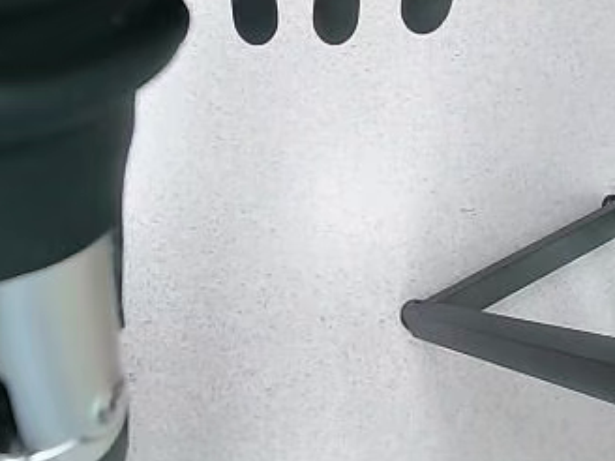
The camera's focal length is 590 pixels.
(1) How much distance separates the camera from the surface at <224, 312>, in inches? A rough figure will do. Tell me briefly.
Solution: Along the camera's viewing axis, the surface at <224, 312> is 22 inches out.
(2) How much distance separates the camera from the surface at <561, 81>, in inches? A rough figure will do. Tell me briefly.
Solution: Along the camera's viewing axis, the surface at <561, 81> is 28 inches out.
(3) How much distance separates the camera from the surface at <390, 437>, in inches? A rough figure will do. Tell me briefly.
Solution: Along the camera's viewing axis, the surface at <390, 437> is 24 inches out.
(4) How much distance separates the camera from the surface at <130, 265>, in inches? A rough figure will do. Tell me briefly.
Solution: Along the camera's viewing axis, the surface at <130, 265> is 21 inches out.
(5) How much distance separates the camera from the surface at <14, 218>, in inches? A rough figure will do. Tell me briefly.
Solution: Along the camera's viewing axis, the surface at <14, 218> is 3 inches out.
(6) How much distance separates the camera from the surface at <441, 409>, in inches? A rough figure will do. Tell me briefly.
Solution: Along the camera's viewing axis, the surface at <441, 409> is 25 inches out.
